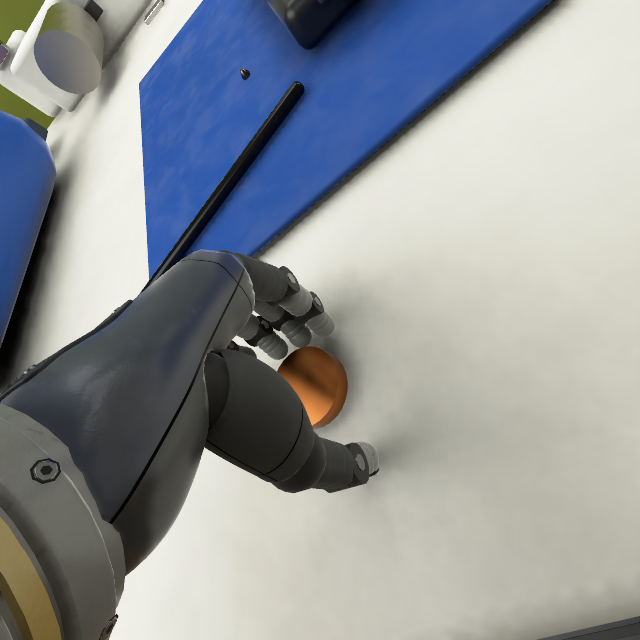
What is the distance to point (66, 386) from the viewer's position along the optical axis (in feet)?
0.229

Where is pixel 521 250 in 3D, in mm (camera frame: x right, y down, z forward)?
(99, -34, 174)

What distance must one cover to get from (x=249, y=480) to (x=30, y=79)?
1160 millimetres

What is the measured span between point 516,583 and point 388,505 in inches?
2.21

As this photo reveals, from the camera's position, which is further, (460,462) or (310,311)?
(310,311)

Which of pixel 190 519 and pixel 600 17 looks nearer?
pixel 600 17

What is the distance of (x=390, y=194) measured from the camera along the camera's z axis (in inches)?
9.14

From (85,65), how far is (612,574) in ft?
3.413

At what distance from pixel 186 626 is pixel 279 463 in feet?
0.627

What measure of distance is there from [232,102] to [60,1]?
779 mm

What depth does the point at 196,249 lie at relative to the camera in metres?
0.330

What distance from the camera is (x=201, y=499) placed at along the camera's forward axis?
9.52 inches

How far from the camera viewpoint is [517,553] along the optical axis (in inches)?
5.43

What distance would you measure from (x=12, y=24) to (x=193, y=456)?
2.087m

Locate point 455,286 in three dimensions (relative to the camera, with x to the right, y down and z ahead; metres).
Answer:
(0.071, -0.018, 0.187)

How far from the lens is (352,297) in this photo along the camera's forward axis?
0.223 meters

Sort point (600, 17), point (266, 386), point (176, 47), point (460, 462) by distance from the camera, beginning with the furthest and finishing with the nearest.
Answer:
point (176, 47), point (600, 17), point (460, 462), point (266, 386)

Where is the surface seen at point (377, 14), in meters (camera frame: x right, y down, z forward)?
(0.046, -0.246, 0.285)

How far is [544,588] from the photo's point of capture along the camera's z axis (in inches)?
5.14

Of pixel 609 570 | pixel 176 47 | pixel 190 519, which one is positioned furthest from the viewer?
pixel 176 47

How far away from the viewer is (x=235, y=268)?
0.428 feet

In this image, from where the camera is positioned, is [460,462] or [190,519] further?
[190,519]

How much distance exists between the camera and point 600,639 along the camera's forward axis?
446 mm
